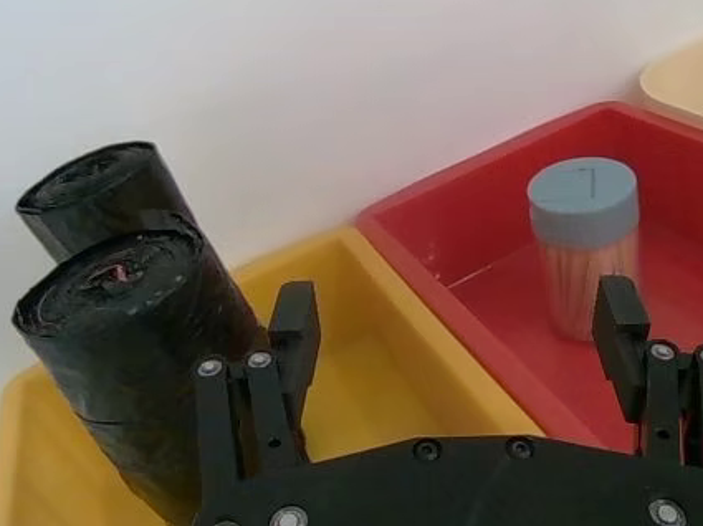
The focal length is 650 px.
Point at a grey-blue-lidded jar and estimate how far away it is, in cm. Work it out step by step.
Location: (581, 197)
Endpoints: (542, 253), (636, 243)
Span in pixels = sqrt((636 - 542)^2 + (253 - 243)^2) = 95 px
Actual span: about 4.5 cm
Depth = focal length * actual span / span in pixels = 650 * 4.5 / 95 = 30.8 cm
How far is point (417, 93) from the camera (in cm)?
35.8
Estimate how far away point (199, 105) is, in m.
0.305
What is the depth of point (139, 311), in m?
0.145
